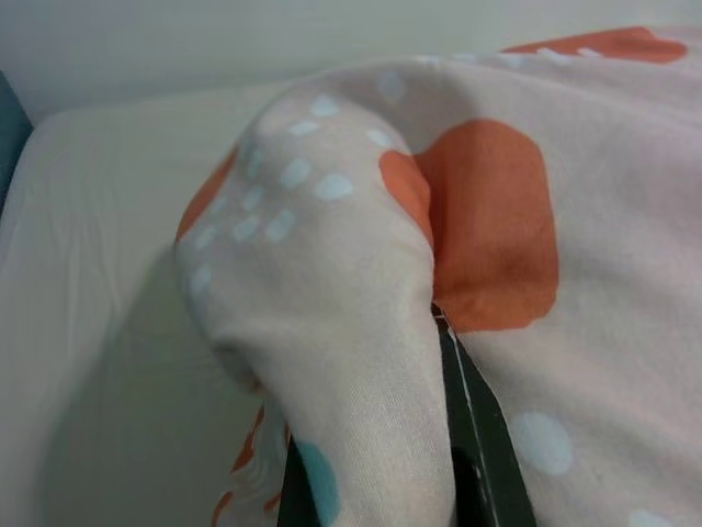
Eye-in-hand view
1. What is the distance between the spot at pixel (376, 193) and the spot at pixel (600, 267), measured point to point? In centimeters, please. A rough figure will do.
5 centimeters
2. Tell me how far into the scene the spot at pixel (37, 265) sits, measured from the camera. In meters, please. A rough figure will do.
0.50 meters
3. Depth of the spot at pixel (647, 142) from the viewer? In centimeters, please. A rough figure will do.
11 centimeters
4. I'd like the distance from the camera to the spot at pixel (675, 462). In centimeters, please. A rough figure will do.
8 centimeters
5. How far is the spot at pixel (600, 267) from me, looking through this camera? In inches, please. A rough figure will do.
4 inches
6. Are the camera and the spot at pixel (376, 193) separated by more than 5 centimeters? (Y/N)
Y
